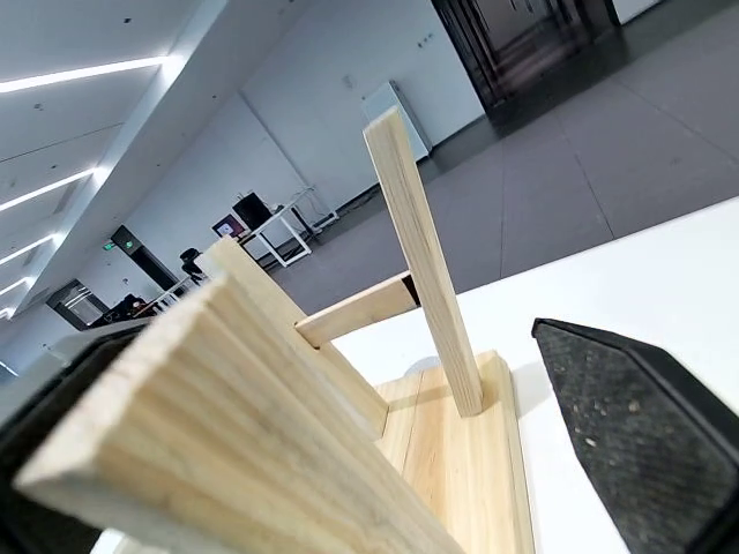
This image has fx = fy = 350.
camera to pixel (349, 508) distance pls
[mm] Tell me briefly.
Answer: Depth: 85 millimetres.
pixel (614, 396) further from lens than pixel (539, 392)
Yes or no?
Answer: no
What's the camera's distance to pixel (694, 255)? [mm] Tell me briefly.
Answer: Estimated at 287 millimetres.
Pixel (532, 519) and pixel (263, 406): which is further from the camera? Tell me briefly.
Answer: Farther: pixel (532, 519)
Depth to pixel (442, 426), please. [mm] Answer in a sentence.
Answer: The camera is 282 millimetres from pixel (442, 426).
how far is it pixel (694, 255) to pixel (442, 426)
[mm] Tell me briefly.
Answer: ~249 millimetres
